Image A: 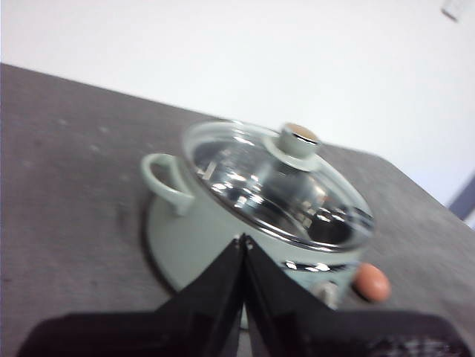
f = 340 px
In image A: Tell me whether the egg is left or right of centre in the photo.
Right.
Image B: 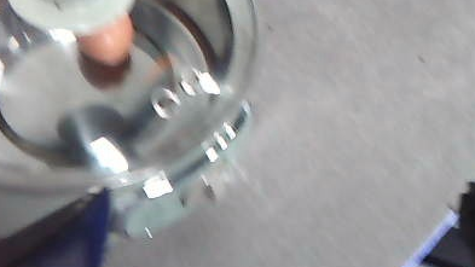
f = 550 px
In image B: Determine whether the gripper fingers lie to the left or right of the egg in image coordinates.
Right.
